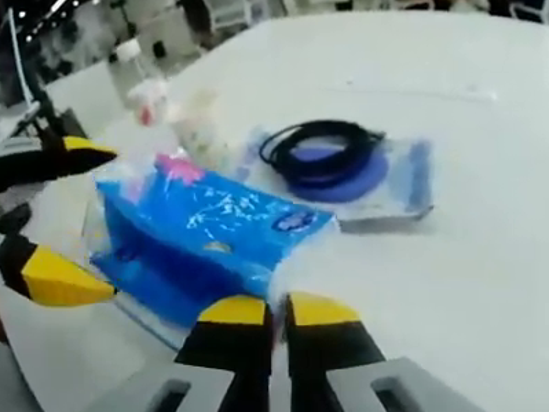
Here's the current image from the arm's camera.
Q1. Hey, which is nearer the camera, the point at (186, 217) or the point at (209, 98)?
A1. Going with the point at (186, 217).

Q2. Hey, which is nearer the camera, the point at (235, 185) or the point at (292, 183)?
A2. Going with the point at (235, 185).

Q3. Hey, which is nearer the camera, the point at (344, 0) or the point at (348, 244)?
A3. Going with the point at (348, 244).

